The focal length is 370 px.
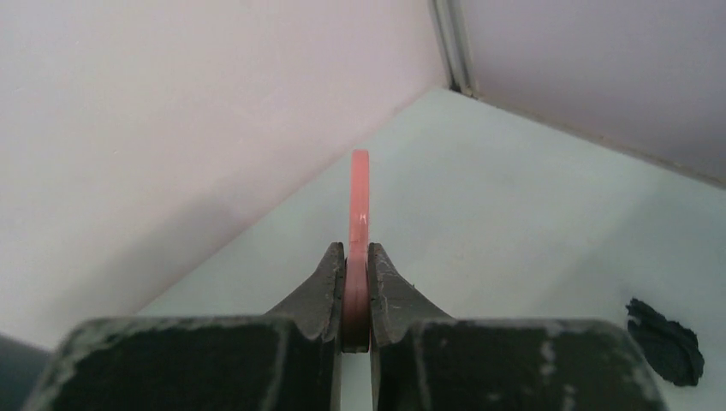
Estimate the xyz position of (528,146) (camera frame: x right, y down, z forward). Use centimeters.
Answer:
(18.2, -6.7, 40.6)

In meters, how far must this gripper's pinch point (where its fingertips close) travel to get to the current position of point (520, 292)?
0.213

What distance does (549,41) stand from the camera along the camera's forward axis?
1.294ft

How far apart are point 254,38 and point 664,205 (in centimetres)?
42.2

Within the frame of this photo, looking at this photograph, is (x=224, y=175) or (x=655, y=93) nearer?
(x=655, y=93)

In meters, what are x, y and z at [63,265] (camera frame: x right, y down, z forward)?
(-0.333, 0.065, 0.403)

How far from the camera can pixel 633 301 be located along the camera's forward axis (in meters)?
0.263

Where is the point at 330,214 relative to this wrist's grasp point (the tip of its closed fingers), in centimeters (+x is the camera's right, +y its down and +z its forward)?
(-4.2, -0.8, 30.9)

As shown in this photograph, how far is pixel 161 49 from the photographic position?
354 millimetres

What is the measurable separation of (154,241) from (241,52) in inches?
9.74

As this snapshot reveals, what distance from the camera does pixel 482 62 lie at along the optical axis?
502 millimetres

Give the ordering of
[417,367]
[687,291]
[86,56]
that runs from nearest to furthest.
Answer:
[417,367] < [687,291] < [86,56]

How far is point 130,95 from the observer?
35.9 cm

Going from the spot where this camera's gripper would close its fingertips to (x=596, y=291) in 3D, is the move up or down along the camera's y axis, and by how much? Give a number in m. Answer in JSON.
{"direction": "down", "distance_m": 0.048}

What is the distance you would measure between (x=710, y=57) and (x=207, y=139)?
0.471 metres

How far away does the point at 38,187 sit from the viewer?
35.5 centimetres

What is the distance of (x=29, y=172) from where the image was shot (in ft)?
1.135

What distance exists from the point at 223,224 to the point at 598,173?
435 mm

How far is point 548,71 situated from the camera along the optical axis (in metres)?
0.420

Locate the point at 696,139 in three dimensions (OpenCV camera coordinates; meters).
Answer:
(0.298, -0.061, 0.327)

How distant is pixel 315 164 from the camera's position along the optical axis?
1.690 feet

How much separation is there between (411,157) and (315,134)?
0.434 feet

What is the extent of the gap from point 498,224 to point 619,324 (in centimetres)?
12.7

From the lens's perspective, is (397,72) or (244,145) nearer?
(244,145)

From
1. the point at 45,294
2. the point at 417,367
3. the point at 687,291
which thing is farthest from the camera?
the point at 45,294

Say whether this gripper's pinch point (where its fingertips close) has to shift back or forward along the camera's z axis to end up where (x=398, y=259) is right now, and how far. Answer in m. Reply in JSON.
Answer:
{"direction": "forward", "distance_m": 0.227}

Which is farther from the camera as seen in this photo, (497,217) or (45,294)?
(45,294)
